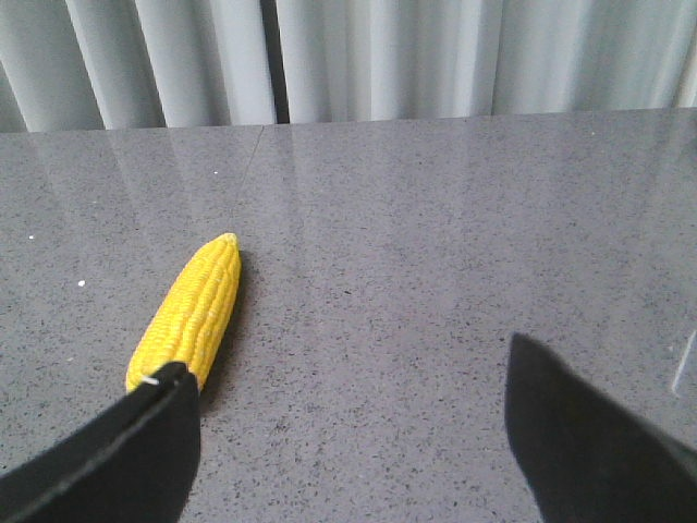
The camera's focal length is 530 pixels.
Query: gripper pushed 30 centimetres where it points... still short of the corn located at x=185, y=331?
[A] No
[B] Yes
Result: [A] No
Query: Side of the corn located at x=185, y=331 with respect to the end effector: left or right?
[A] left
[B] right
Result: [A] left
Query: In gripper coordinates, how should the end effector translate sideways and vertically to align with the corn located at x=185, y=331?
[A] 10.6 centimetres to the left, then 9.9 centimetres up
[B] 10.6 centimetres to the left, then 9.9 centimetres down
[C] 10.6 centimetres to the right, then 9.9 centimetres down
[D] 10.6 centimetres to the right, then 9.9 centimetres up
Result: [B] 10.6 centimetres to the left, then 9.9 centimetres down
